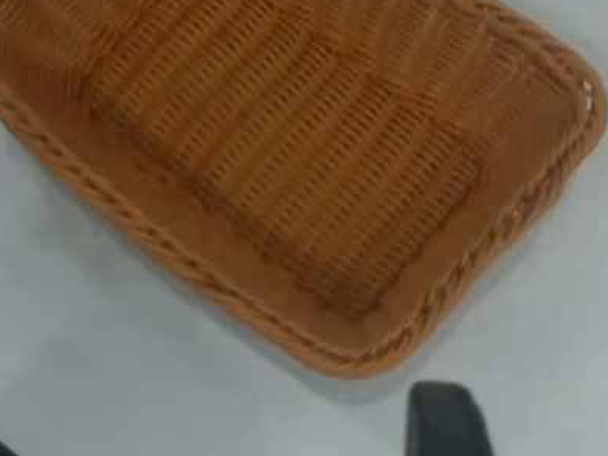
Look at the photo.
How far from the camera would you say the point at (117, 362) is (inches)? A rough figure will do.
20 in.
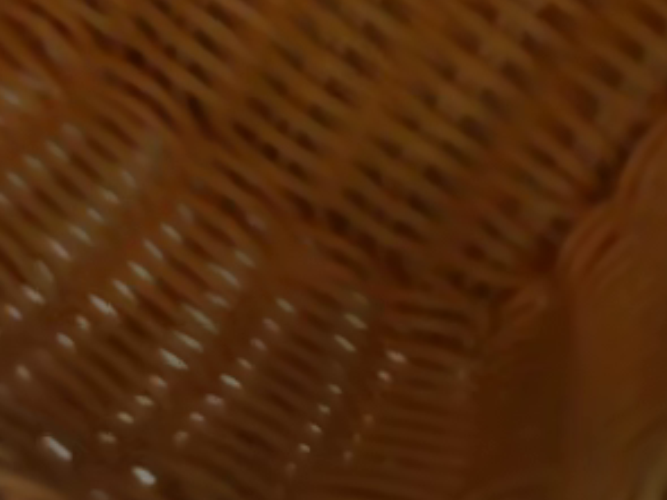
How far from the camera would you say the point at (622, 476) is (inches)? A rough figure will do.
6 in.
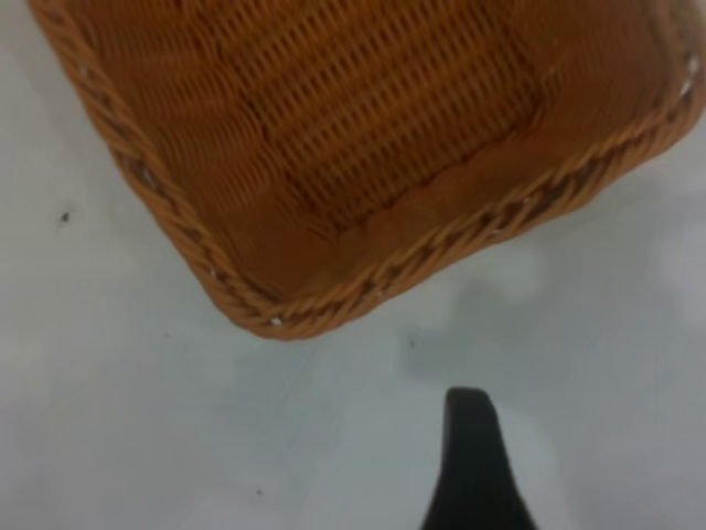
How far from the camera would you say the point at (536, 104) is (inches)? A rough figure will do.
12 in.
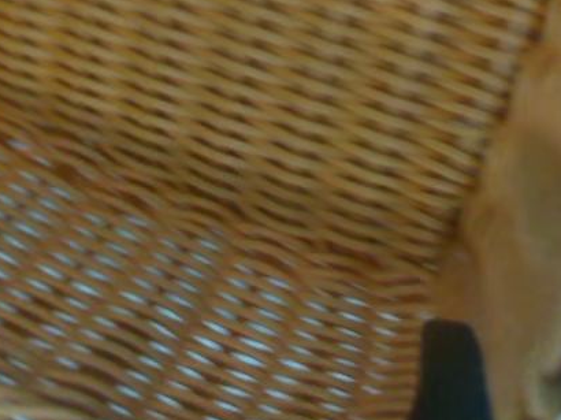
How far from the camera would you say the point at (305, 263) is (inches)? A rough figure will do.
9 in.
